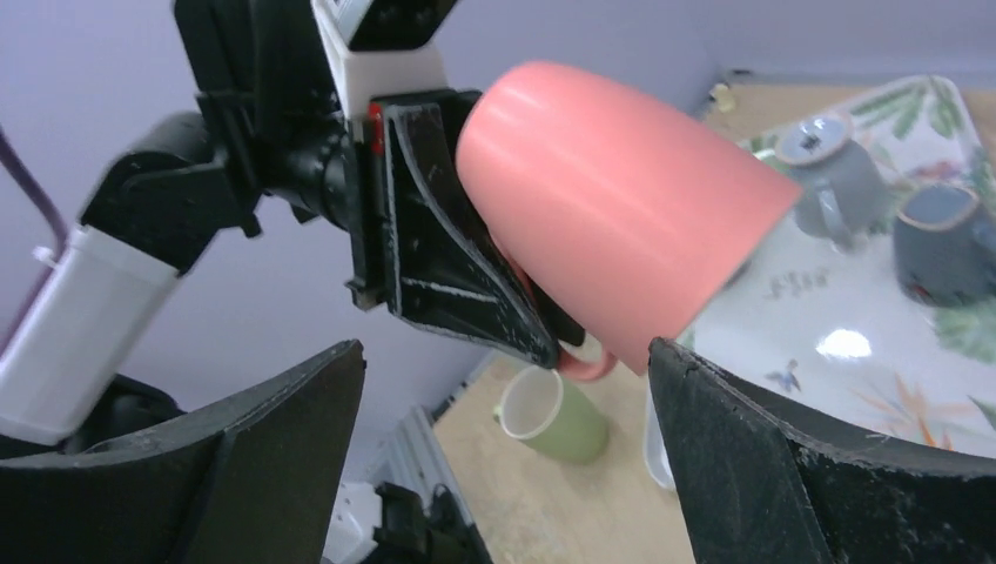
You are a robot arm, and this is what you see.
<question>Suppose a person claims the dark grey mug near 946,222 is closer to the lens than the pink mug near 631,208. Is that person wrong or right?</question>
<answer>wrong</answer>
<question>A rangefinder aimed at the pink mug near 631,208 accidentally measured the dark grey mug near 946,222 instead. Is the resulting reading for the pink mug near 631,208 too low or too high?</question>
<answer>too high</answer>
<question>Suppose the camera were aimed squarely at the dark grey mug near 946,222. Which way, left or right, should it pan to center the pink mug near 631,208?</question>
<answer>left</answer>
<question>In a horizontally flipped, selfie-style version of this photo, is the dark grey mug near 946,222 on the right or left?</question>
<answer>left</answer>
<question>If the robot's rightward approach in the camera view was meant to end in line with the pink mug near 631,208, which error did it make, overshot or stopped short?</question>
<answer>stopped short</answer>
